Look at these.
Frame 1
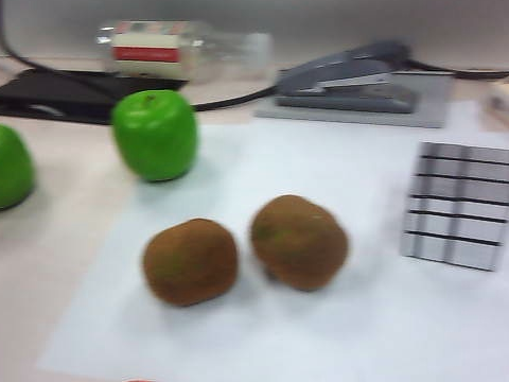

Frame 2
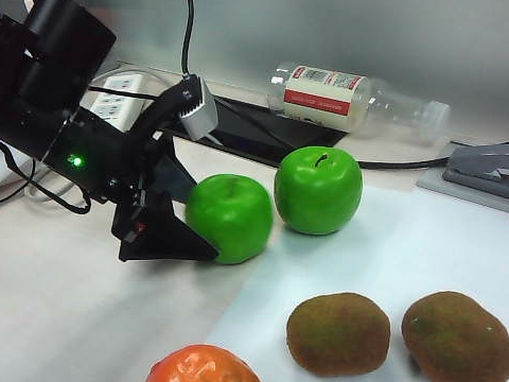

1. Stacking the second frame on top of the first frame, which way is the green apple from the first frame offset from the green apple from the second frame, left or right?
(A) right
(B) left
B
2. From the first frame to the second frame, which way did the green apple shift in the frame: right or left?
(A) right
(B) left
A
